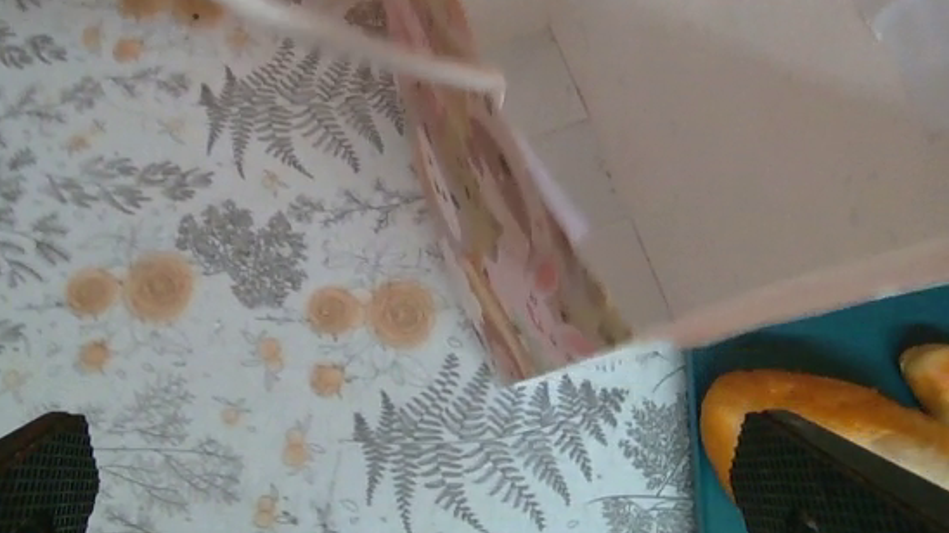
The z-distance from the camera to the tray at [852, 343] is 38.5 cm.
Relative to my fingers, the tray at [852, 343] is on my right.
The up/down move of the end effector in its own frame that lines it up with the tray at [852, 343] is 16.7 cm down.
